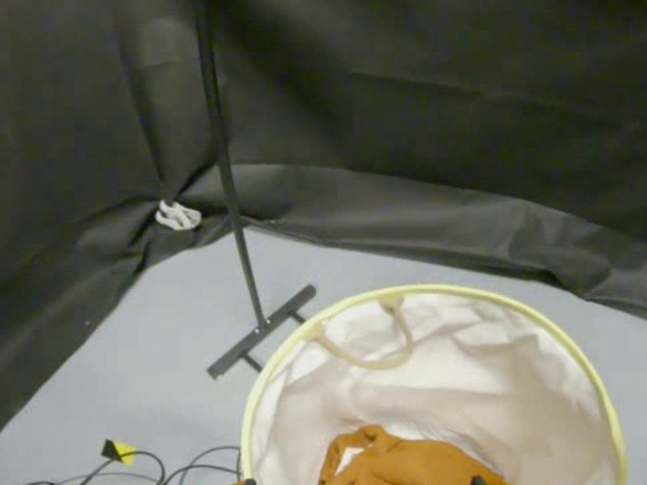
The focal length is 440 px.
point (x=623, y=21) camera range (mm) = 472
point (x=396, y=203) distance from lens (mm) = 986
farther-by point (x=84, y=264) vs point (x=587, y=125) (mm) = 283
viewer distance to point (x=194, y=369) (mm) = 860
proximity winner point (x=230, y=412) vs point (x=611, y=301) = point (x=230, y=412)
